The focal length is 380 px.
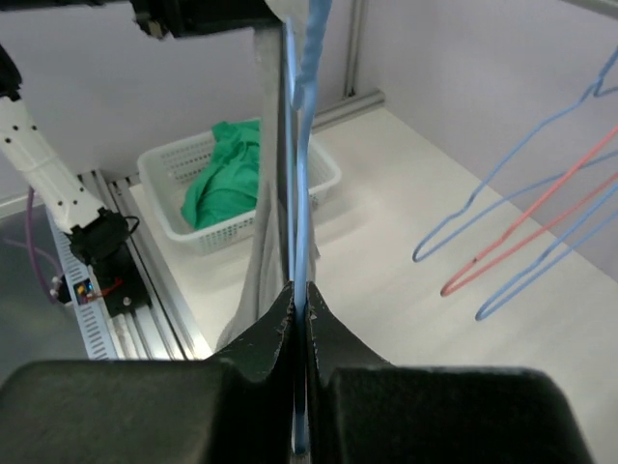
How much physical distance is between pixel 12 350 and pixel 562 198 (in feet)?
3.34

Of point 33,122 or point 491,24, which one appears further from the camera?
point 491,24

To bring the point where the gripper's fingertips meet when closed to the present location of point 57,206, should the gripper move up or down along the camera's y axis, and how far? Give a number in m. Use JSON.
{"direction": "up", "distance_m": 0.062}

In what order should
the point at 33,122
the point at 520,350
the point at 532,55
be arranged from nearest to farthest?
the point at 33,122 < the point at 520,350 < the point at 532,55

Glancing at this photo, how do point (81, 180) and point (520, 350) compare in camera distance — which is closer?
point (520, 350)

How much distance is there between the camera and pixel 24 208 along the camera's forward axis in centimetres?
79.6

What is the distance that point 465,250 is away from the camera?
75.5 cm

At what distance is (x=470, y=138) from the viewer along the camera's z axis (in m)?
0.86

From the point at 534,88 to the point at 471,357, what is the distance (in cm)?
49.8

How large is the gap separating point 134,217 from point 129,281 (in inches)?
4.96

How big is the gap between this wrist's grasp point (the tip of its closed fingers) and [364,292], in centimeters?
55.6

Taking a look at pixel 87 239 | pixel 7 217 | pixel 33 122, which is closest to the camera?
pixel 33 122

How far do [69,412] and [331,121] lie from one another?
1.02 metres

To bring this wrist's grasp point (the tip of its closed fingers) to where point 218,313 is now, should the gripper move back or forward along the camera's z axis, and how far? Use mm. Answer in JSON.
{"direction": "forward", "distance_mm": 508}

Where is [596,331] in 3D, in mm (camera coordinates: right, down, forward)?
(499, 166, 650)

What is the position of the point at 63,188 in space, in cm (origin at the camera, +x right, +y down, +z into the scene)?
(-35.7, -6.7, 54.4)

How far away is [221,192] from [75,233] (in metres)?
0.24

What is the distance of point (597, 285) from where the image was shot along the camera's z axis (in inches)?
27.84

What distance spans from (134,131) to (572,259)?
0.97 metres

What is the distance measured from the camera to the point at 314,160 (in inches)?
31.24

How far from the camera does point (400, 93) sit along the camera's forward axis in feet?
3.23

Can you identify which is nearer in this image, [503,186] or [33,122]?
[33,122]

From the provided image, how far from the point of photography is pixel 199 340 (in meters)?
0.62

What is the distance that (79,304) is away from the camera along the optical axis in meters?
0.66

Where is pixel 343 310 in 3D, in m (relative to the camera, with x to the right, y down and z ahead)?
(0.060, 0.132, 0.665)

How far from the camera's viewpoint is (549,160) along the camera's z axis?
72.2cm

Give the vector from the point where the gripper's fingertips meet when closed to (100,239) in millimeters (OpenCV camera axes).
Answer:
(-326, -14, 446)
